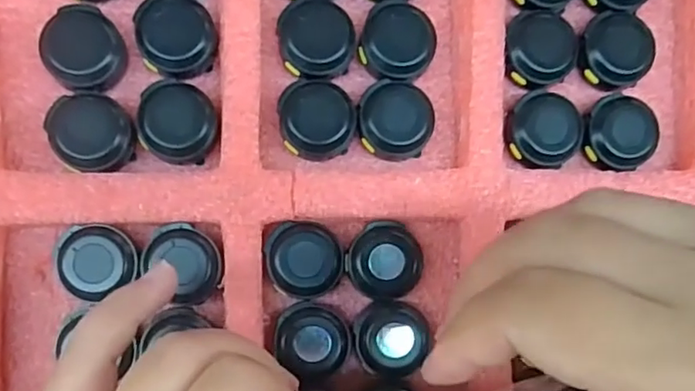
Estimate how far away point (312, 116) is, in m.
0.23
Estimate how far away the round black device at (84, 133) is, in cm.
22.5
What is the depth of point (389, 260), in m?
0.23
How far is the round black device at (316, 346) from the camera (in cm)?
23.3
